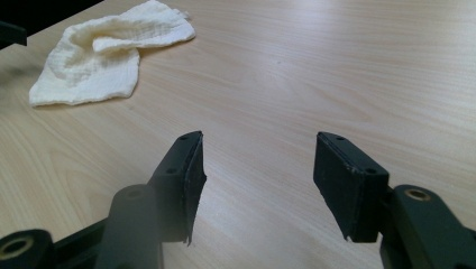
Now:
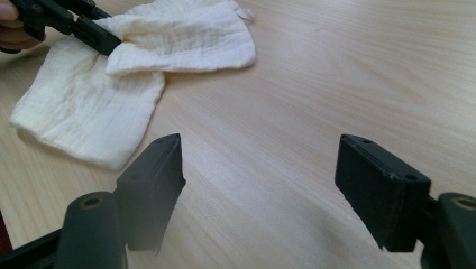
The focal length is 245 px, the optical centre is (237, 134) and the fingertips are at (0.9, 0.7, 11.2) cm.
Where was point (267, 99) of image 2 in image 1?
[235, 126]
